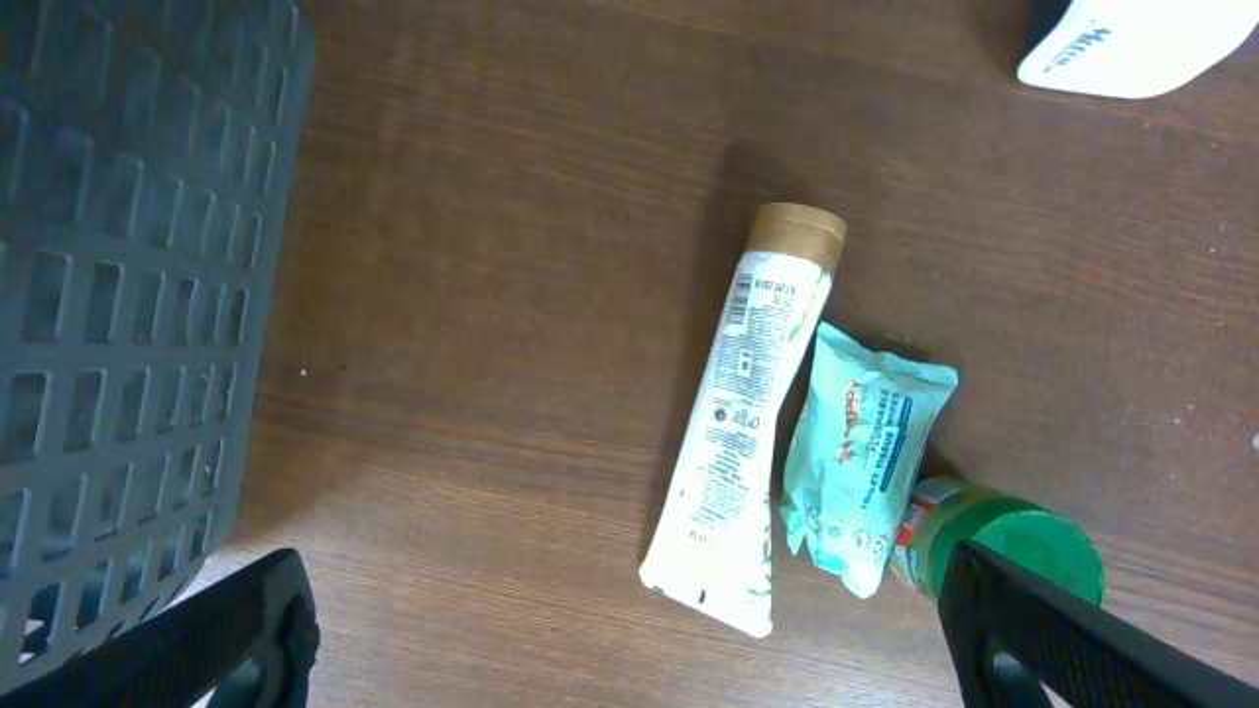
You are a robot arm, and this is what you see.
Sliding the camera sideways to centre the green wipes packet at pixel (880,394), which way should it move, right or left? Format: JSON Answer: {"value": "right"}
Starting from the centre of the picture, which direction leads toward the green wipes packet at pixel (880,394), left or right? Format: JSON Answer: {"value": "right"}
